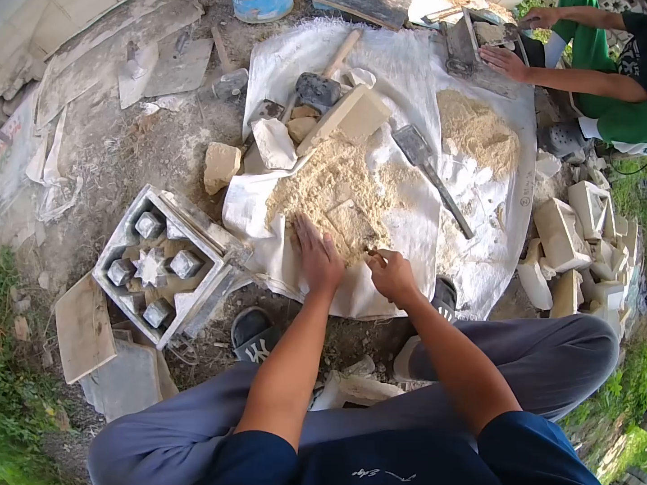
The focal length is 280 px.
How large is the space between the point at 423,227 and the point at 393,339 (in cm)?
28.2

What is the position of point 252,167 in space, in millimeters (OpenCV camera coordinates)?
(-163, -174, 607)

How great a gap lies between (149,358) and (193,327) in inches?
5.32

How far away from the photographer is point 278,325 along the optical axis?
604 mm

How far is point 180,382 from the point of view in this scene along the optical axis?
56.3cm

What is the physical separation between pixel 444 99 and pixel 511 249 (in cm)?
45.3

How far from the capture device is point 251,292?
60.6cm

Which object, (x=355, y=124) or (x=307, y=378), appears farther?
(x=355, y=124)

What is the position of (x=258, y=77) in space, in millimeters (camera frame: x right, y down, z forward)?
(-153, -394, 564)

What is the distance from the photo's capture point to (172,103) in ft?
1.89

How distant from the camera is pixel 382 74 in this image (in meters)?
0.62

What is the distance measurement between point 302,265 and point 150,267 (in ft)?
1.04

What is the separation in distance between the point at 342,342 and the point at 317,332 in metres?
0.18

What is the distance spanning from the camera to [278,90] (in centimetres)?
60.8

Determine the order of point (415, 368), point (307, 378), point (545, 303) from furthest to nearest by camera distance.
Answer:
point (545, 303)
point (415, 368)
point (307, 378)

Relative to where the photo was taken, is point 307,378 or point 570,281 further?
point 570,281

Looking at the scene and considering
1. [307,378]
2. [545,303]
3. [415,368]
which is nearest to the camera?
[307,378]

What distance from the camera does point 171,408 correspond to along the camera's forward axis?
0.28 meters

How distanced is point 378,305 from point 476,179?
43.5 centimetres

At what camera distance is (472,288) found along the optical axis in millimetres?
645

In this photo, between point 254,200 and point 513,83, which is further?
point 513,83

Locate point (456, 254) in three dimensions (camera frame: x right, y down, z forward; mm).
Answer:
(336, 26, 645)

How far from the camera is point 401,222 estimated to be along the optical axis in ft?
2.07
